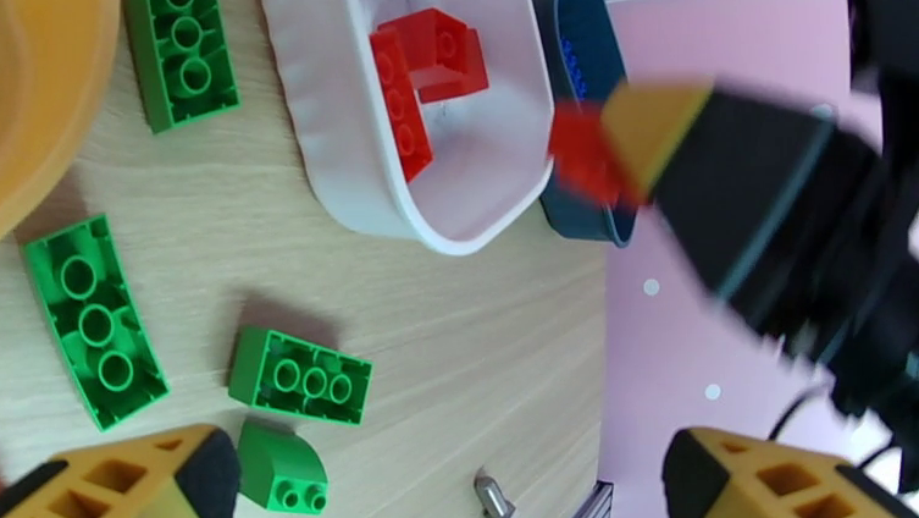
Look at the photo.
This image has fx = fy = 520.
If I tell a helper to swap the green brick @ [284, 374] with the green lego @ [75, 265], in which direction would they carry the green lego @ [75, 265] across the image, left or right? right
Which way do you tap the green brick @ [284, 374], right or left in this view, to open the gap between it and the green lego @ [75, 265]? right
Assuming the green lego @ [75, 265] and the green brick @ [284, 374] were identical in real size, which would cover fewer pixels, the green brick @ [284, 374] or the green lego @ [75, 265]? the green brick
